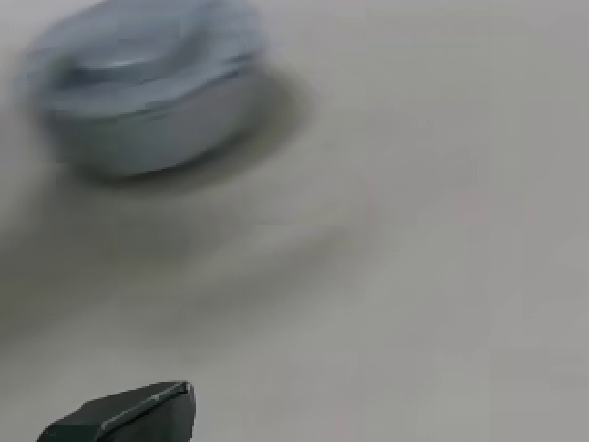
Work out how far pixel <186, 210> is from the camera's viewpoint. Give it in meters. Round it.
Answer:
Roughly 0.26m.
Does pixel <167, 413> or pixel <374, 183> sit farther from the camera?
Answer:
Pixel <374, 183> is the more distant one.
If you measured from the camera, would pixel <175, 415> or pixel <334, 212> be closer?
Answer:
Closer: pixel <175, 415>
